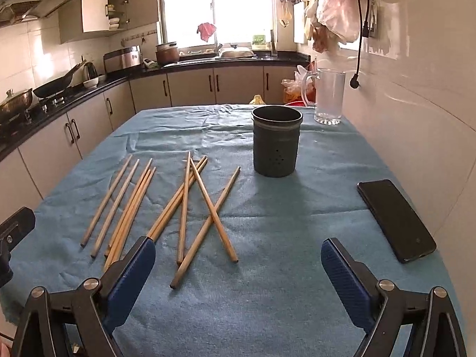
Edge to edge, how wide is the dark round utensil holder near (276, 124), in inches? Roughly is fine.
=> 3 inches.
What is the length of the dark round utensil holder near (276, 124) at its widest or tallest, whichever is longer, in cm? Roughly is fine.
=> 13 centimeters.
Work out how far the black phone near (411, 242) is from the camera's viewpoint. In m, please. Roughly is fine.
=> 0.21 meters.
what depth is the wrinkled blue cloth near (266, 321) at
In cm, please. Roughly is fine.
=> 17 centimeters.
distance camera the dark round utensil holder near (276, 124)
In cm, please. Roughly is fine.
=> 30 centimeters.
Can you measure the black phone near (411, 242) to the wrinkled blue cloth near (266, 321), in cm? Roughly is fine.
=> 21 centimeters.
